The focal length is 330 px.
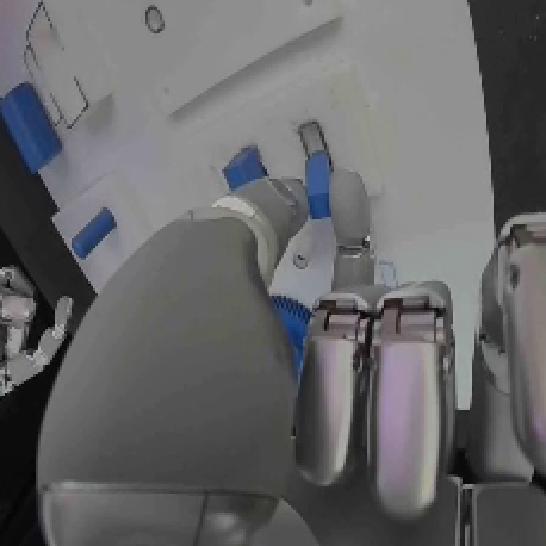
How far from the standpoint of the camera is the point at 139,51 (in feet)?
0.508

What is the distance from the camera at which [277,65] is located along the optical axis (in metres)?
0.140

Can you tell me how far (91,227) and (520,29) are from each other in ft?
0.931

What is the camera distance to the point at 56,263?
41.9 centimetres

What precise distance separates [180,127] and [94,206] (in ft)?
0.392

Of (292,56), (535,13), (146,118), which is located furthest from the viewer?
(146,118)

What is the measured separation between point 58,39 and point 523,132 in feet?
0.894

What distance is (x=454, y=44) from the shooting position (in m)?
0.103

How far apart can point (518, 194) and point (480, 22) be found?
2.66 inches

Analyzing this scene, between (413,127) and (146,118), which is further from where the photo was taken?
(146,118)

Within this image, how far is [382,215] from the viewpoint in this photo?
161 mm

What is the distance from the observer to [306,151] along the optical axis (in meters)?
0.150

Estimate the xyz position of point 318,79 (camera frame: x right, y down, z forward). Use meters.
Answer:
(0.019, -0.067, 0.129)

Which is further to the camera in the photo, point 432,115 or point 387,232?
point 387,232

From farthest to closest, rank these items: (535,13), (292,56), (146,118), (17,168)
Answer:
1. (17,168)
2. (146,118)
3. (292,56)
4. (535,13)

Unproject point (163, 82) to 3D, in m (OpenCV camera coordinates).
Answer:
(-0.061, -0.084, 0.160)

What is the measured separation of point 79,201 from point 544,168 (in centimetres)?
33.3

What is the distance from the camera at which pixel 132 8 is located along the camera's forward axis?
0.142 m

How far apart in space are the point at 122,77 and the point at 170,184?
0.067 meters

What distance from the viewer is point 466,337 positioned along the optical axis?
178 millimetres

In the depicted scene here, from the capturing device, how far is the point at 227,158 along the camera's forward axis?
17.2 centimetres

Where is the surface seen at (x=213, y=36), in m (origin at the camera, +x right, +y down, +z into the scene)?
(-0.029, -0.089, 0.135)
